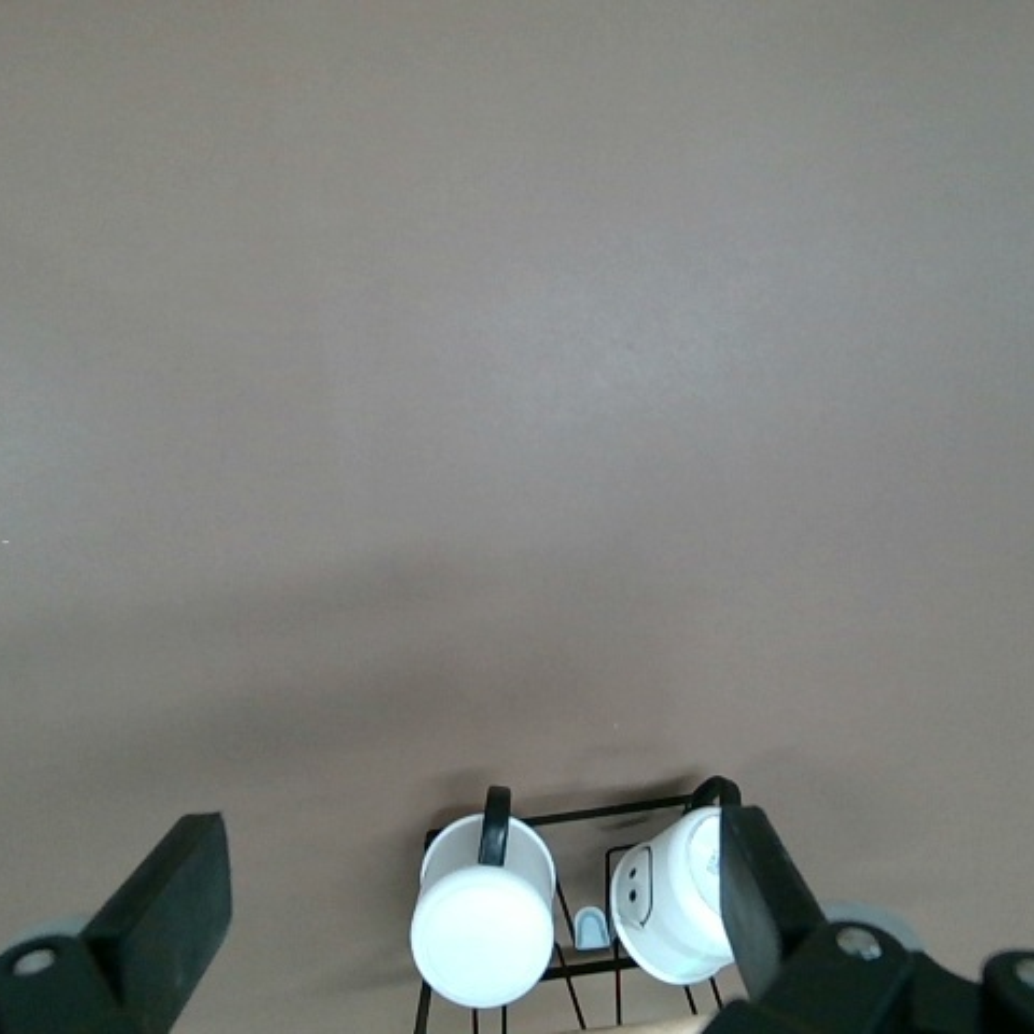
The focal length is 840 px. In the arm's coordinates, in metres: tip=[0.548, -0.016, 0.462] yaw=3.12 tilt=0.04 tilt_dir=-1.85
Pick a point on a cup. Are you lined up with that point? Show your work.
Cup: at (485, 920)
Spot straight below the gripper: (505, 550)
Gap right in the picture ≈ -0.015 m
Gap up in the picture ≈ -0.205 m
Picture right, in the arm's axes = (cos(yaw), sin(yaw)) = (cos(3.12), sin(3.12)) = (-1.000, 0.022)
Picture up, in the arm's axes = (-sin(yaw), cos(yaw)) = (-0.022, -1.000)
Move = gap right × picture right + gap up × picture up = -0.015 × (-1.000, 0.022) + (-0.205) × (-0.022, -1.000) = (0.020, 0.205) m
Target = tip + move = (0.548, -0.016) + (0.020, 0.205) = (0.568, 0.189) m
Length of the move = √(0.020² + 0.205²) = 0.206 m
Lined up (within 0.02 m)? 0.206 ≥ 0.02, so no
